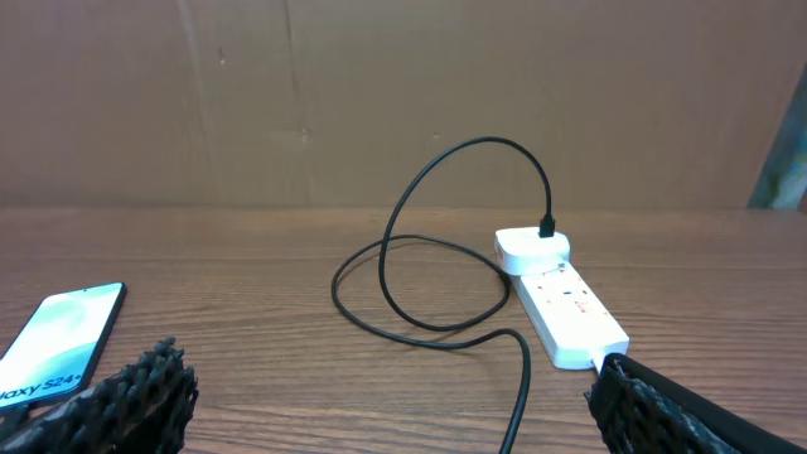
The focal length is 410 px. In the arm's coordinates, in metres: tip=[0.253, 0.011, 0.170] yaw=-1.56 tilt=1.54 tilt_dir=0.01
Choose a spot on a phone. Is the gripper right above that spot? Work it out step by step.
Phone: pixel (52, 355)
Going straight down, the gripper lands: below the picture
Gap right in the picture ≈ -0.302 m
Gap up in the picture ≈ 0.190 m
Picture right, in the arm's axes = (cos(yaw), sin(yaw)) = (cos(-1.56), sin(-1.56)) = (0.011, -1.000)
Picture up, in the arm's axes = (-sin(yaw), cos(yaw)) = (1.000, 0.011)
Move = gap right * picture right + gap up * picture up = -0.302 * (0.011, -1.000) + 0.190 * (1.000, 0.011) = (0.187, 0.304) m
Goal = tip + move = (0.253, 0.011) + (0.187, 0.304) = (0.440, 0.315) m
Length of the move = sqrt(0.187^2 + 0.304^2) = 0.357 m
Lined up (within 0.02 m)? 0.357 >= 0.02, so no
